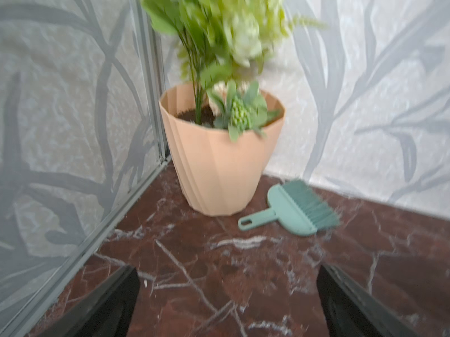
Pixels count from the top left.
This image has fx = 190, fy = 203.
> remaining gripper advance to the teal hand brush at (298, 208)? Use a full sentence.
Moving straight along its axis, the tool tip reaches the level of the teal hand brush at (298, 208) after 24.1 centimeters.
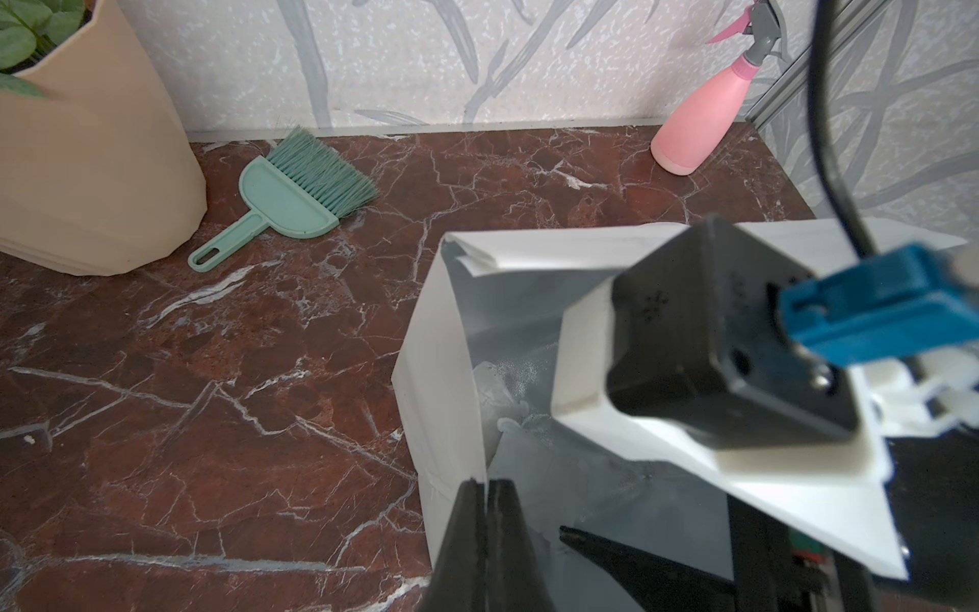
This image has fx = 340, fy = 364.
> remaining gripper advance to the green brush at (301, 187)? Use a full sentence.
Moving straight along its axis, the tool tip reaches the level of the green brush at (301, 187) after 34.5 centimeters.
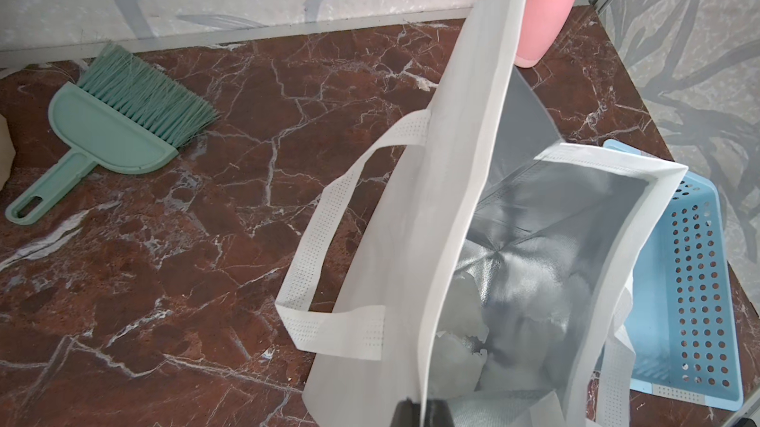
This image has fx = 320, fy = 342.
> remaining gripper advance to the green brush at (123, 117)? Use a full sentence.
Moving straight along its axis, the tool tip reaches the level of the green brush at (123, 117) after 29.4 centimeters.
